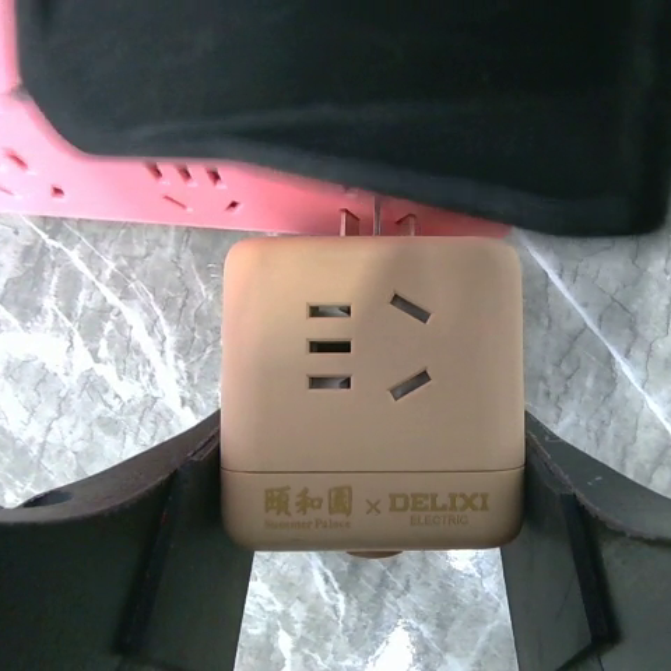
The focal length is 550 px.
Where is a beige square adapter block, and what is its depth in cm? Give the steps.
Location: (372, 350)
Endpoints: (372, 236), (372, 550)
Span in the image = 550 - 236 = 314 px
True span ~ 5.6 cm
Depth = focal length * true span / span in the image = 550 * 5.6 / 314 = 9.8 cm
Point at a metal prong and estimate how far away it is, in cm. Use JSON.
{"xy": [347, 220], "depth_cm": 12.1}
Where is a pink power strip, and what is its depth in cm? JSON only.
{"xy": [21, 168], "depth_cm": 11.9}
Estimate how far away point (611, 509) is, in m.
0.075
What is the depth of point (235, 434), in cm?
9.7
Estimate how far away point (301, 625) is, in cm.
16.3
